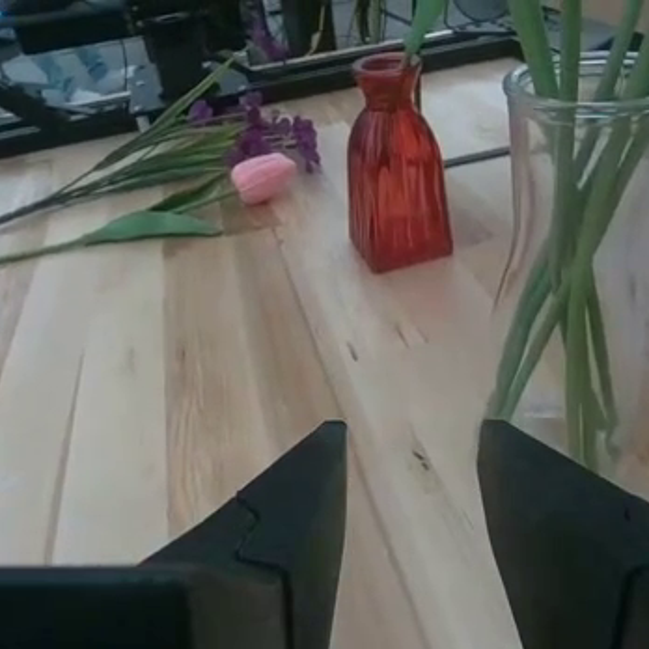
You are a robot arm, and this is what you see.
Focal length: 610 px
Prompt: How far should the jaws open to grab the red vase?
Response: 0.053m

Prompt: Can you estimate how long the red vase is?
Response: 0.116m

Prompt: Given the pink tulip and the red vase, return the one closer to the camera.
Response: The red vase

